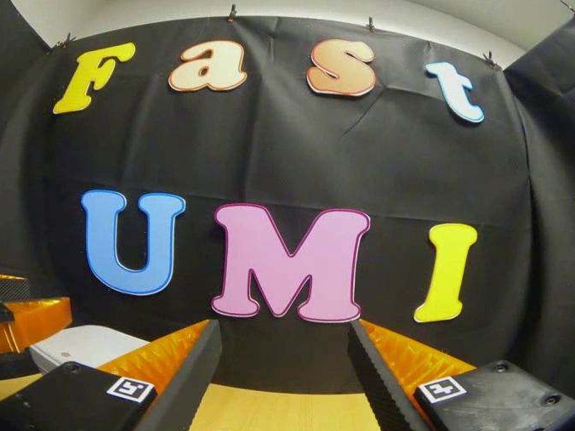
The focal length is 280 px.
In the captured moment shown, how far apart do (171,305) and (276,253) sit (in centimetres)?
37.9

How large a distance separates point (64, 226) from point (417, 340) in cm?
128.0

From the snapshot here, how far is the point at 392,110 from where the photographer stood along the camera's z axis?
766 millimetres

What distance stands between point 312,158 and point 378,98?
0.335 meters

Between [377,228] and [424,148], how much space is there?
0.334 m

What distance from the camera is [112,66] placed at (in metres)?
0.750

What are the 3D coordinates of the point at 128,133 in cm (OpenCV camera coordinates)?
(-52.0, -29.9, 73.6)

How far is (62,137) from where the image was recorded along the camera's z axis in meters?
0.732

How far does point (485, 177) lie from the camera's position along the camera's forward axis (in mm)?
749

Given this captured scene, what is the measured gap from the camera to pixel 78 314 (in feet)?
2.329

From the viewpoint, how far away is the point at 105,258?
2.351ft

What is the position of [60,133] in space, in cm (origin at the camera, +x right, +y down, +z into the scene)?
(-88.8, -35.8, 73.3)

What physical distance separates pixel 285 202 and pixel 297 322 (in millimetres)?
397

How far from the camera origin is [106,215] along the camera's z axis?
0.722m

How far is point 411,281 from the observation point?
731 millimetres

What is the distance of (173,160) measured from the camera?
0.744 meters

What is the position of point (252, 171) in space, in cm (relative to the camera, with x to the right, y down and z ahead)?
(-10.0, -14.2, 75.3)

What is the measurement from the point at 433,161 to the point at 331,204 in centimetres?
37.5
